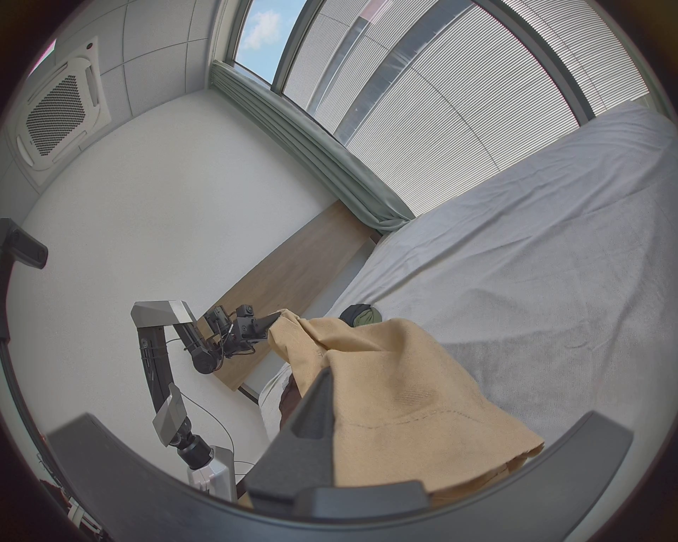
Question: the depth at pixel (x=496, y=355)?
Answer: As far as I can tell, pixel (x=496, y=355) is 8.8 in from the camera.

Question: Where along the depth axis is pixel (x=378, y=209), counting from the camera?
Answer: Pixel (x=378, y=209) lies at roughly 51.2 in from the camera.

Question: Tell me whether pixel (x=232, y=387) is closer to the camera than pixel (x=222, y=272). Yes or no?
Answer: Yes.

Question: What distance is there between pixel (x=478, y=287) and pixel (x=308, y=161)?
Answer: Going straight from pixel (x=478, y=287) to pixel (x=308, y=161) covers 56.0 in.

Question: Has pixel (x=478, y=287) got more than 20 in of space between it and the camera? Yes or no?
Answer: No.

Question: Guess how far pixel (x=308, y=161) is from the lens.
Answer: From the lens, pixel (x=308, y=161) is about 51.3 in away.

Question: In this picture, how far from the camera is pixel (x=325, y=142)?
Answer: The distance between the lens and pixel (x=325, y=142) is 45.1 in.

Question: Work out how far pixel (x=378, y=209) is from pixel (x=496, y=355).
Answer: Pixel (x=496, y=355) lies at a distance from pixel (x=378, y=209) of about 48.5 in.

